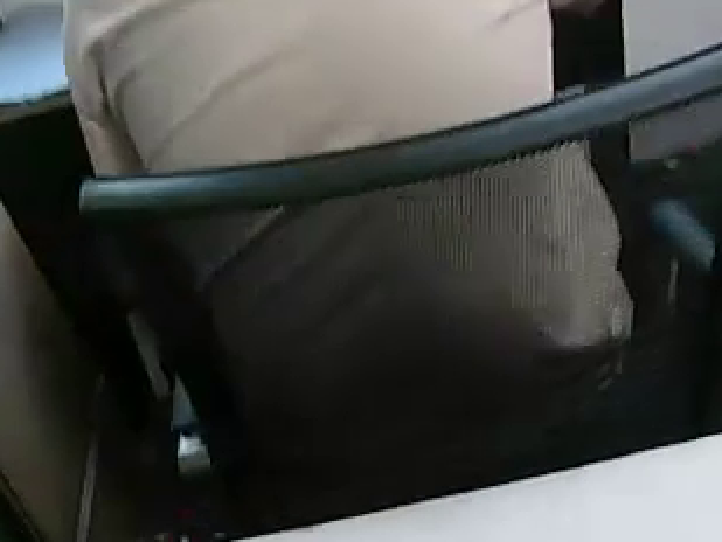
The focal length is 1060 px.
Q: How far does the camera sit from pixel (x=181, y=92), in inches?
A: 29.9 inches
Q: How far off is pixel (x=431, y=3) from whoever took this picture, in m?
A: 0.748 metres
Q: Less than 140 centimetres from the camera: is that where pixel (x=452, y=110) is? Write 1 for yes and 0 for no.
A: 1
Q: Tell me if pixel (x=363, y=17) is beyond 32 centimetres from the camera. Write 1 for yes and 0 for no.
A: 1
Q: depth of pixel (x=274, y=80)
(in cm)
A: 74.3 centimetres
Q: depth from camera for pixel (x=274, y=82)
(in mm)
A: 743 millimetres
